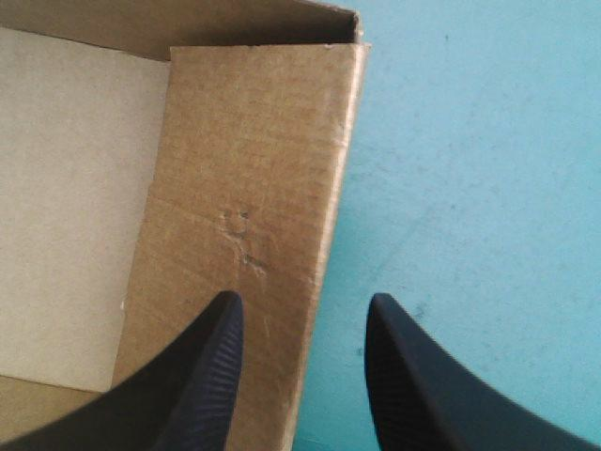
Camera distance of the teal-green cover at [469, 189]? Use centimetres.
23.9 cm.

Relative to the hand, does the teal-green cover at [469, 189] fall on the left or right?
Right.

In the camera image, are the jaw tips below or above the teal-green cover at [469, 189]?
Below.

